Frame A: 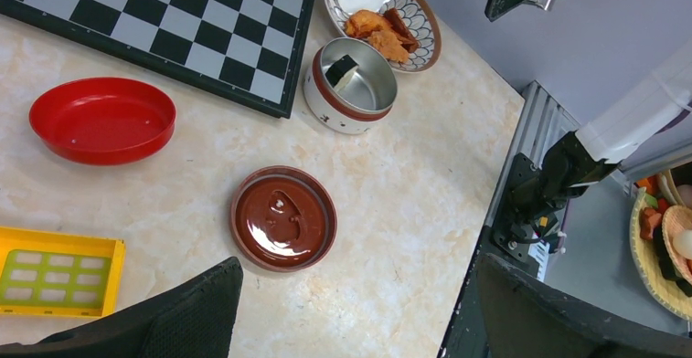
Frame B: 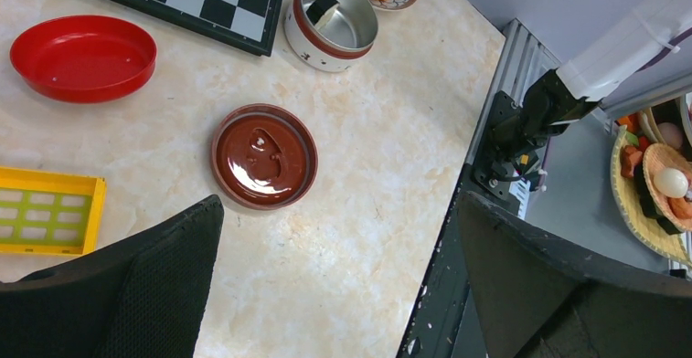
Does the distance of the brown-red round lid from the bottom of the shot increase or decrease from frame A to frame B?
increase
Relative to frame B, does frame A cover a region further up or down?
up
